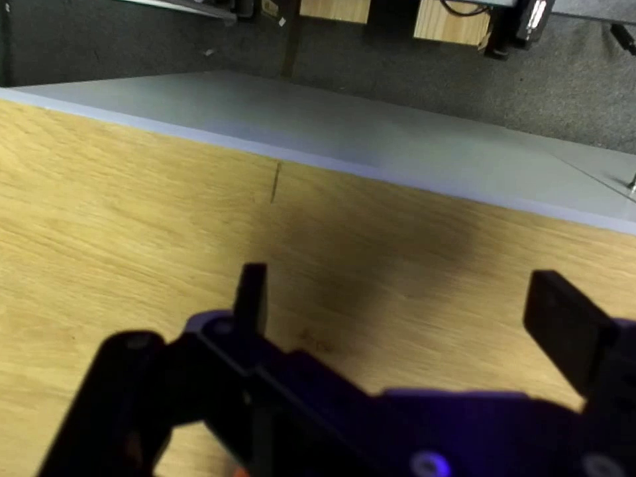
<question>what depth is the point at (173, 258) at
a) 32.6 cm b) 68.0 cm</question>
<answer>a</answer>
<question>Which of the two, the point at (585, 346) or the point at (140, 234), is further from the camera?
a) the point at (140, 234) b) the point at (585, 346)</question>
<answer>a</answer>
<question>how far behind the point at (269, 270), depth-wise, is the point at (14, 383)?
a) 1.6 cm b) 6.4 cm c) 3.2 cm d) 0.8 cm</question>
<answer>b</answer>
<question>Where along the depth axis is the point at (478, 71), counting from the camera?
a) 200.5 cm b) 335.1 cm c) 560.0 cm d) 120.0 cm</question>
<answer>d</answer>
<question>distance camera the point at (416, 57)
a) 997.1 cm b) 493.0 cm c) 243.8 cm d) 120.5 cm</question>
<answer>d</answer>
